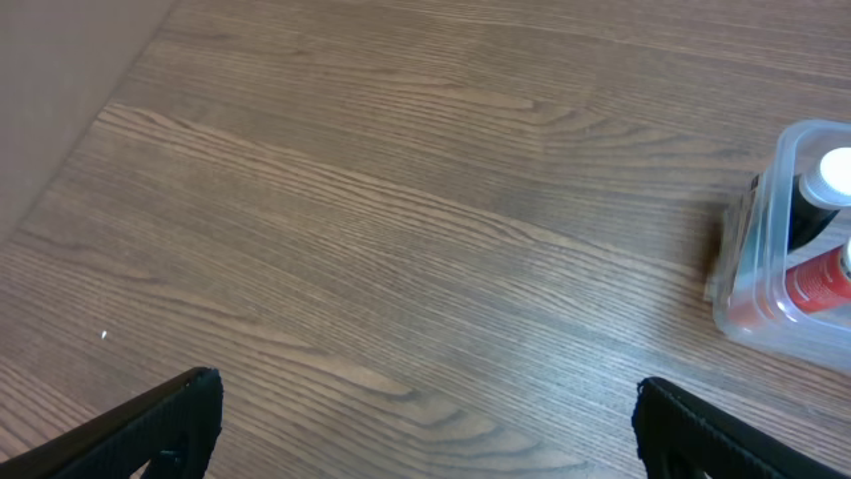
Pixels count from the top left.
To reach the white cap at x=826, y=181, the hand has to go right.
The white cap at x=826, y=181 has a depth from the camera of 23 cm.
